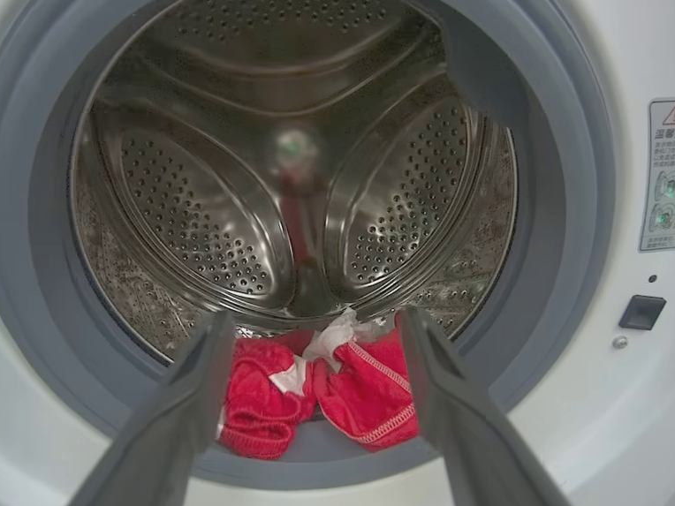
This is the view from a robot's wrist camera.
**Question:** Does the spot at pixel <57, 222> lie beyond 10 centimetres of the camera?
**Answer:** Yes

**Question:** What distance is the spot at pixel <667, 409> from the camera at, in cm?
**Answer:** 26.9 centimetres

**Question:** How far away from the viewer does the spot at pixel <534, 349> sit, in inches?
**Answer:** 10.2 inches

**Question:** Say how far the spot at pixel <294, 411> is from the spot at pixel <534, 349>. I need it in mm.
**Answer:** 172 millimetres

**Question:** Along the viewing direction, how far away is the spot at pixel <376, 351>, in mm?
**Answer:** 340 millimetres

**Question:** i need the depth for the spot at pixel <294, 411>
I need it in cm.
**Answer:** 32.0 centimetres

